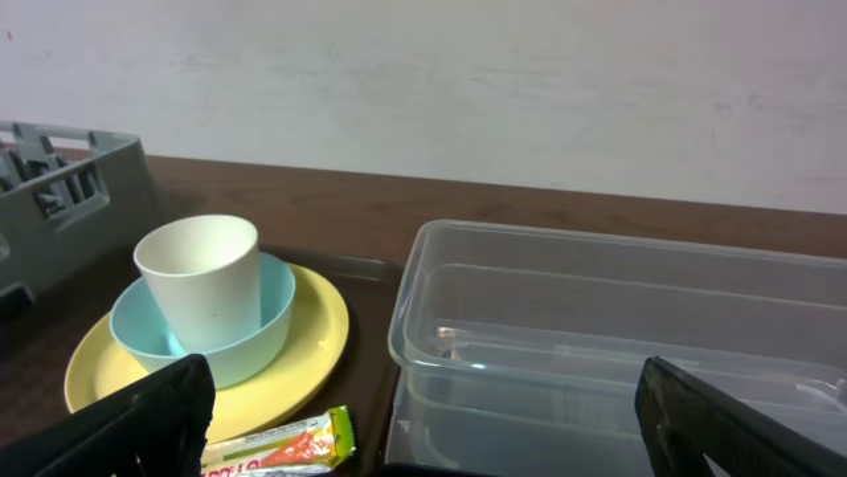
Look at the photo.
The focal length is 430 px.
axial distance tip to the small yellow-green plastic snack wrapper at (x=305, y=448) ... 9.7 cm
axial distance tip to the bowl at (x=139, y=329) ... 16.2 cm
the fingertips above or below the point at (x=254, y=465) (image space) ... above
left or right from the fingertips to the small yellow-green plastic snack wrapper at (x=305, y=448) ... left
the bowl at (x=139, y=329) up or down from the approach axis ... down
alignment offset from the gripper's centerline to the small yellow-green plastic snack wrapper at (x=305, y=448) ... 6.5 cm left / 13.7 cm down
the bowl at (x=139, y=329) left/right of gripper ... left
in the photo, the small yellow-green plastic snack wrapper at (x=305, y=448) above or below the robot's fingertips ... below
